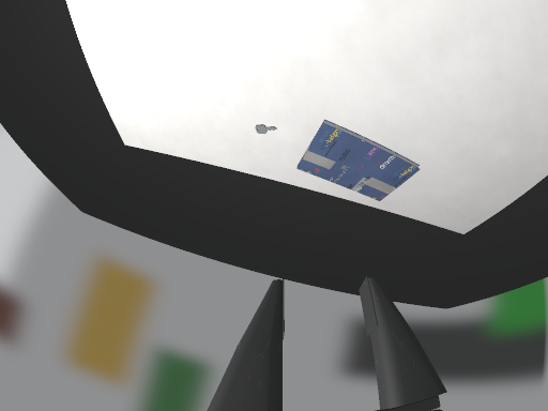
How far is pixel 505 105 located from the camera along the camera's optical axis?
232 mm

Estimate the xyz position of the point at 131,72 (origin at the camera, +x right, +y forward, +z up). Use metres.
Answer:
(-0.254, 0.355, 0.237)

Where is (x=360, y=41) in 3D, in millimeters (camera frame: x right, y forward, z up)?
(104, 247, 198)

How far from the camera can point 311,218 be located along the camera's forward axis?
7.670 feet

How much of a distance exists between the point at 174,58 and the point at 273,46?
158 mm

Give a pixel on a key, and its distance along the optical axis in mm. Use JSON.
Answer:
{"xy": [263, 128], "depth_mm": 419}

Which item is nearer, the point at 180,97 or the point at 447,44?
the point at 447,44

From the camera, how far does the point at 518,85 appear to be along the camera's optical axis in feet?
0.647

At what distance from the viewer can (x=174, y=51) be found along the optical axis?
0.312 metres

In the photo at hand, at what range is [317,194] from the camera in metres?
1.964

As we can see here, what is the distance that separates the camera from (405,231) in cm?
212.3

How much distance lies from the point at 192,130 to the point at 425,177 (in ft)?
1.512

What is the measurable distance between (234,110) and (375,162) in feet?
0.838

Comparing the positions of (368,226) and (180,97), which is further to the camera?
(368,226)

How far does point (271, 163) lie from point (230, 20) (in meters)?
0.291

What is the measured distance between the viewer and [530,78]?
17.9cm

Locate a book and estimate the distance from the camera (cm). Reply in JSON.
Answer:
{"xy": [355, 162], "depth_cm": 42.3}

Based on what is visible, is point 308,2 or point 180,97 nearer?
point 308,2

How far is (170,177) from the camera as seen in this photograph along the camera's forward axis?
2.294 metres
